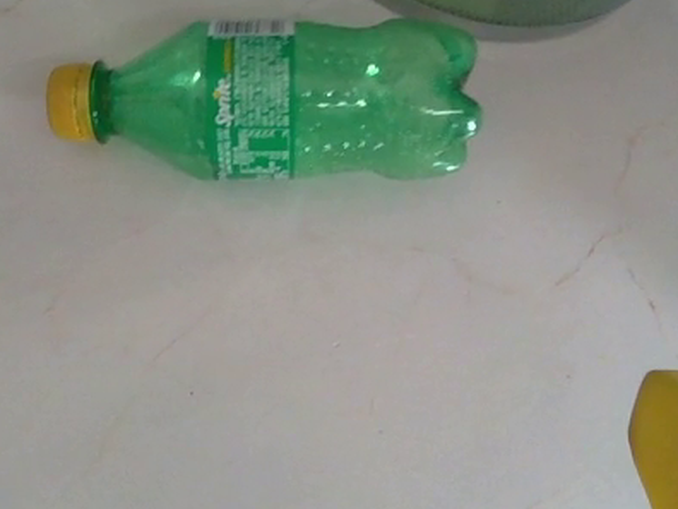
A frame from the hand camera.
With zero at the image's left edge, would a horizontal ruler reading at the green bottle seen at (317, 115) exceed one at the smooth yellow cap seen at (74, 100)? Format: JSON

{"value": "yes"}

Measuring horizontal pixel position from the image's left edge, is the smooth yellow cap seen at (74, 100) nearer to that edge than the green bottle seen at (317, 115)? Format: JSON

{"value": "yes"}

